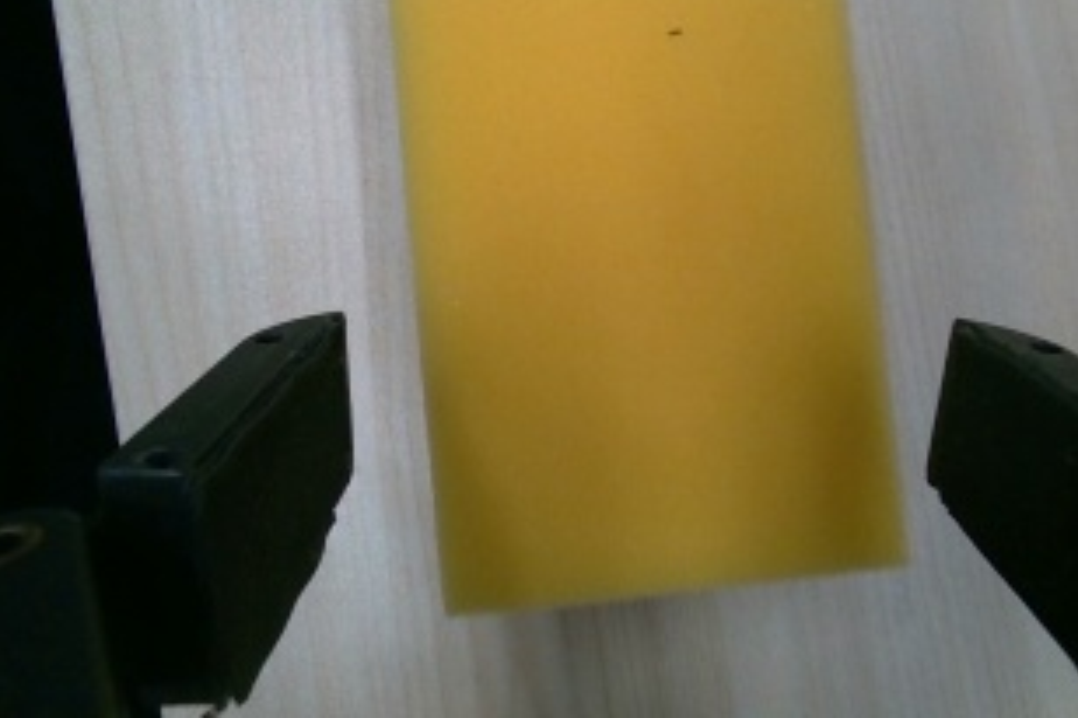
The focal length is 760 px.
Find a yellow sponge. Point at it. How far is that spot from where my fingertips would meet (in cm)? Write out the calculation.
Where the fingertips would meet: pixel (626, 341), depth ≈ 11.2 cm
Yellow sponge: pixel (656, 380), depth ≈ 11.2 cm
Forward = object depth − fingertip depth = 11.2 − 11.2 = 0.0 cm
Right of the fingertips ≈ 0.4 cm
Down from the fingertips ≈ 0.6 cm
Total distance = √(forward² + right² + down²) = √(0.0² + 0.4² + 0.6²) = 0.7 cm
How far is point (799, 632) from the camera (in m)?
0.15
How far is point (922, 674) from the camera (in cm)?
14.6
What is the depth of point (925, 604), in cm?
14.6
